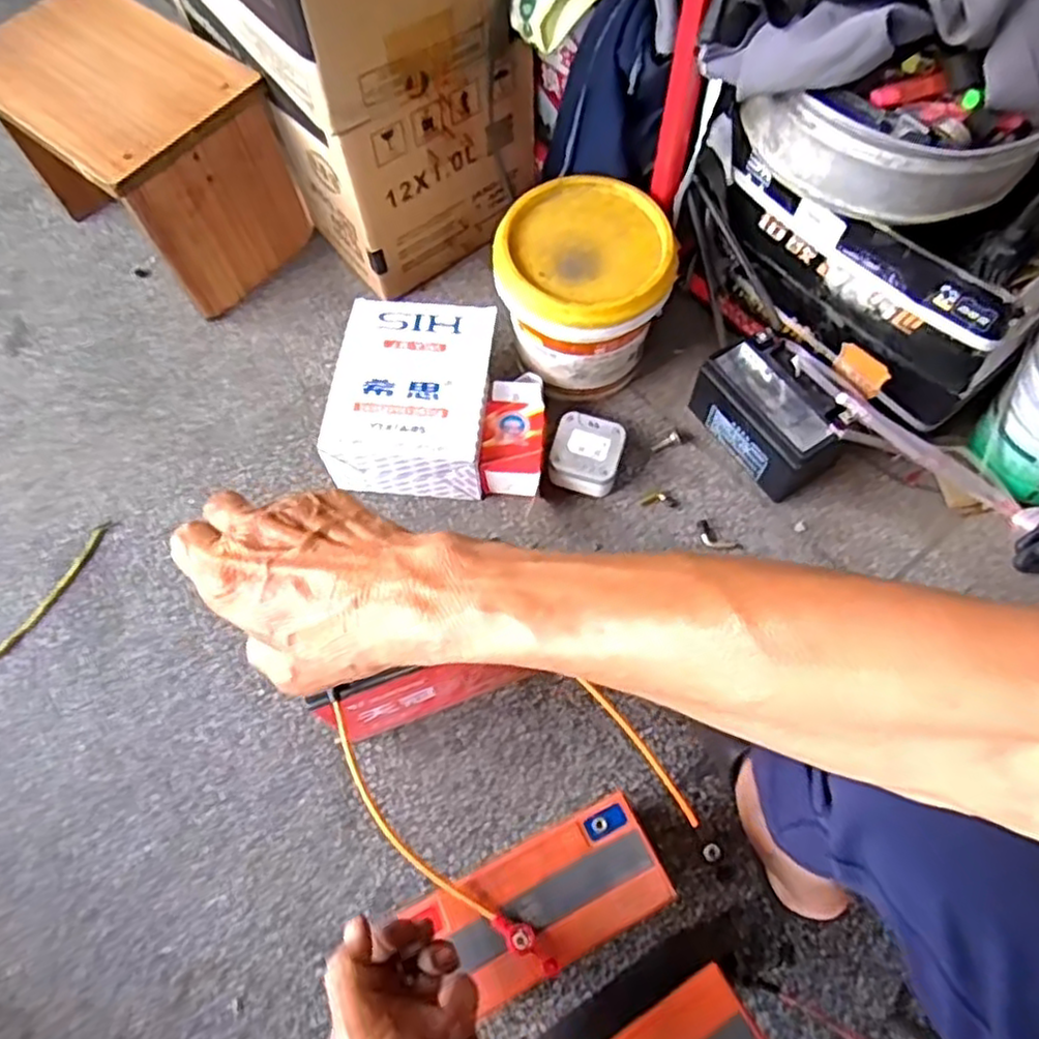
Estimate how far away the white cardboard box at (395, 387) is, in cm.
78.2
